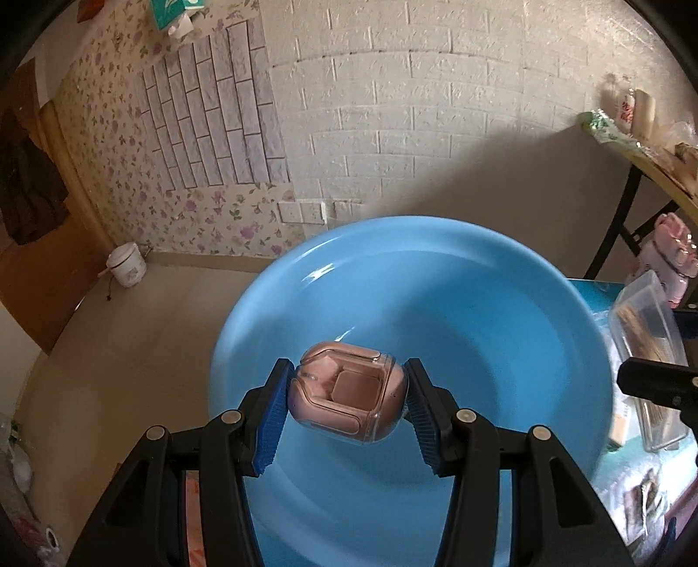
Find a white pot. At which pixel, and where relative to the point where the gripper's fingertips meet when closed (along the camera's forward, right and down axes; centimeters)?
(127, 264), offset (102.1, -127.0, -21.7)

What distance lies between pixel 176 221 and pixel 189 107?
60.2cm

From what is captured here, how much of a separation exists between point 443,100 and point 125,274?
1.717 m

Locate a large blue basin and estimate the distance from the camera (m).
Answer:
(502, 279), 0.200 m

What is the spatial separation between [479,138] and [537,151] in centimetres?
17.7

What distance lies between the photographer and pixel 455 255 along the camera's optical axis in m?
0.222

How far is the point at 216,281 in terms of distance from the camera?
119.9cm

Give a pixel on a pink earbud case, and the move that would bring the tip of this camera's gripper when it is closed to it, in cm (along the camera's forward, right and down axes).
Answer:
[347,391], offset (-3.1, 0.0, 0.2)

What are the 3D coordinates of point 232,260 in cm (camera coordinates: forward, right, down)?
(117.1, -54.2, -16.7)

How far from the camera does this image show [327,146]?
694 mm

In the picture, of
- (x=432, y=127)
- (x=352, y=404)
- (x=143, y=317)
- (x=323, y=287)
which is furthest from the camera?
(x=143, y=317)

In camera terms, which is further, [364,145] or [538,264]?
[364,145]

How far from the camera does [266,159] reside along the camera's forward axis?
765mm

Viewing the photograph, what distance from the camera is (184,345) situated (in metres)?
0.989

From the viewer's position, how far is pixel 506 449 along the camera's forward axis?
0.199 feet

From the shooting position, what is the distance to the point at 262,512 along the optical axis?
0.266 ft

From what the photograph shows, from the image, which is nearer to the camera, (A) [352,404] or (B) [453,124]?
(A) [352,404]

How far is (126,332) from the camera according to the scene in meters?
1.043

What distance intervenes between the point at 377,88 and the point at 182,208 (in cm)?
96.9

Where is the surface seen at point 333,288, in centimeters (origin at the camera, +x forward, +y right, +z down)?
(22.4, -1.2, -0.6)
